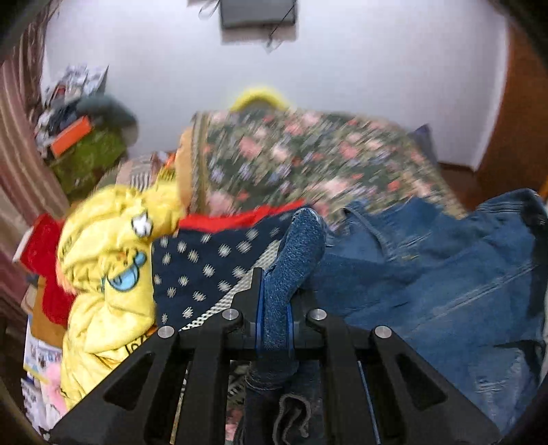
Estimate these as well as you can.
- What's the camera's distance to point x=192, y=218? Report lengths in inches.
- Point x=192, y=218 lies at roughly 13.8 inches from the camera.
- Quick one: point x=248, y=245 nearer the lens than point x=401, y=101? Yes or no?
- Yes.
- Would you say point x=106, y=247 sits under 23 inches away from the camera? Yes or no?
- Yes.
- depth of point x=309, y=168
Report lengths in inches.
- Point x=309, y=168 sits 18.4 inches from the camera.
